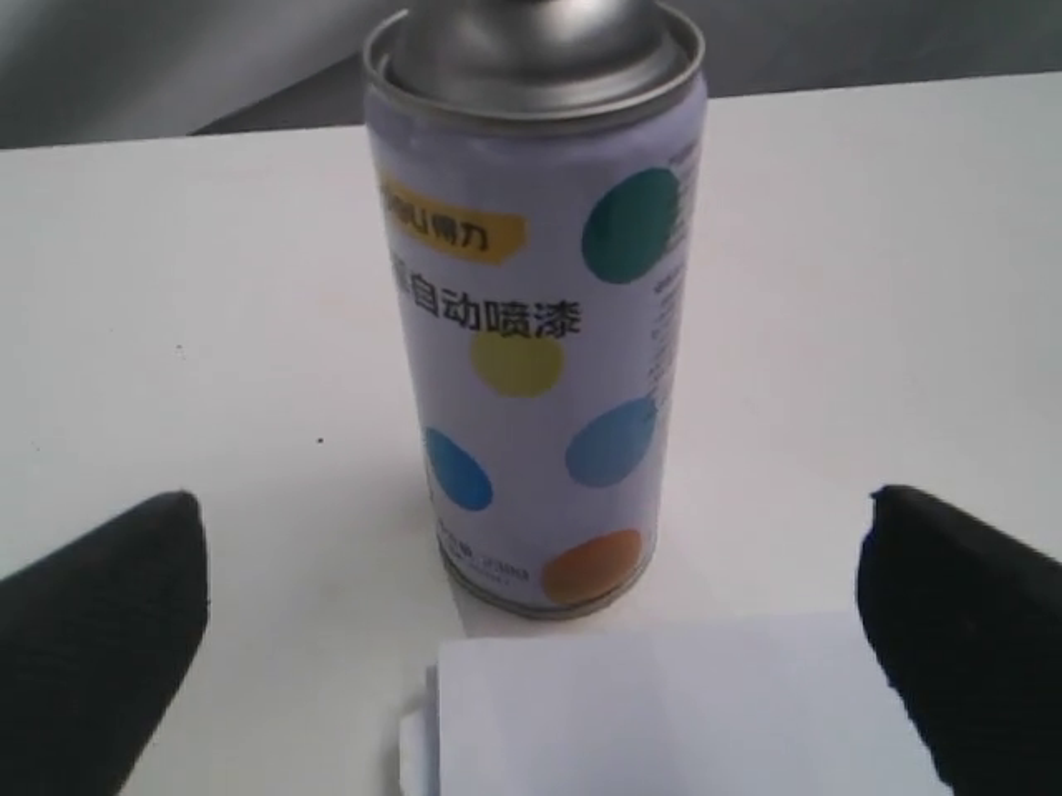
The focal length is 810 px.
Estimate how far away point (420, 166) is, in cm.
12.7
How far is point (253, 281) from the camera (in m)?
0.316
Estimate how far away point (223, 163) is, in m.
0.389
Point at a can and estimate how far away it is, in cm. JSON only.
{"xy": [531, 317], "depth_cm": 13.9}
